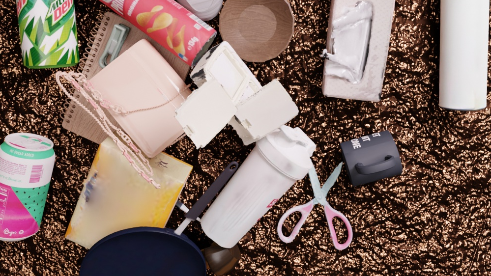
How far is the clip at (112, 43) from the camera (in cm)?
70.9
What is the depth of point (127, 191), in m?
0.70
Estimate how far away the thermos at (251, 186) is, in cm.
72.7
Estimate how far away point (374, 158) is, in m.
0.66
